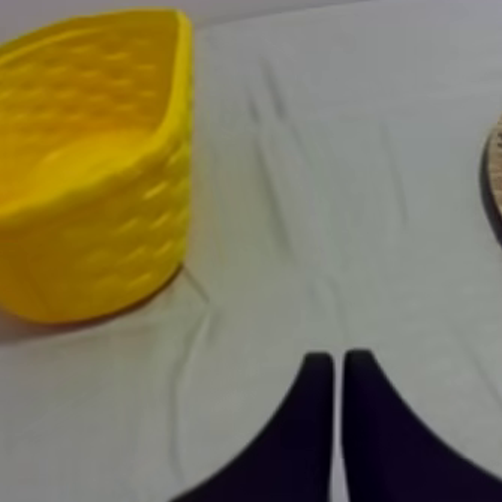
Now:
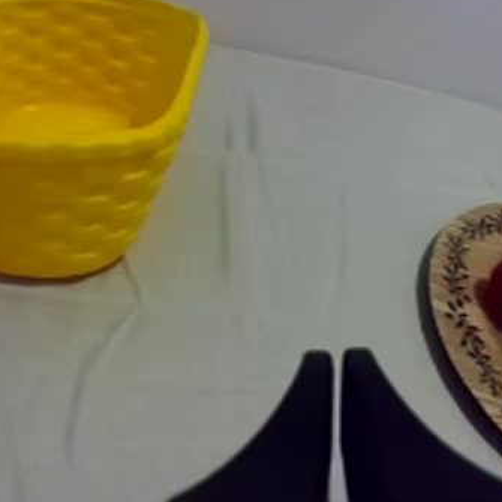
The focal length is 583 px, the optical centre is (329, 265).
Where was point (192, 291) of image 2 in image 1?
[258, 275]
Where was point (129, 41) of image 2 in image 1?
[121, 57]
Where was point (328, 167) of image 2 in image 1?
[361, 105]
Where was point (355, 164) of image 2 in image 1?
[387, 92]
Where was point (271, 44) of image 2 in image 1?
[269, 4]
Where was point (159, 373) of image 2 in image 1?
[246, 368]
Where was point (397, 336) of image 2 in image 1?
[474, 255]
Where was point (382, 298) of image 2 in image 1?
[450, 221]
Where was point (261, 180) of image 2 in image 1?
[297, 142]
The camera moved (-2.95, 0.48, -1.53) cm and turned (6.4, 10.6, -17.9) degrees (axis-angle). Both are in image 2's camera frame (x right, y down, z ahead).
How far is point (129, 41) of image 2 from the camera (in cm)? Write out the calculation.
In image 1: (121, 57)
Lens distortion: too large to triangulate
Estimated depth ≈ 43.1 cm
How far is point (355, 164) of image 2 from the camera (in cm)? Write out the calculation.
In image 1: (387, 92)
Lens distortion: too large to triangulate
Estimated depth ≈ 53.1 cm
